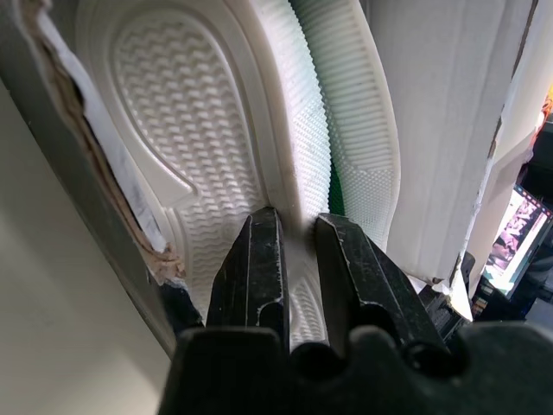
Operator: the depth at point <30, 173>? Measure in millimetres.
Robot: 81 millimetres
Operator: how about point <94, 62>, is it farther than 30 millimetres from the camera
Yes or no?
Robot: Yes
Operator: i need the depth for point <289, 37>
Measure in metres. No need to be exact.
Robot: 0.08 metres
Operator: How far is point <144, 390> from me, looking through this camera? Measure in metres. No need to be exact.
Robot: 0.13 metres
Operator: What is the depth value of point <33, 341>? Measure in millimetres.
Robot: 97 millimetres
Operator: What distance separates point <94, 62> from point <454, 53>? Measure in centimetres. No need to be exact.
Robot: 12 centimetres
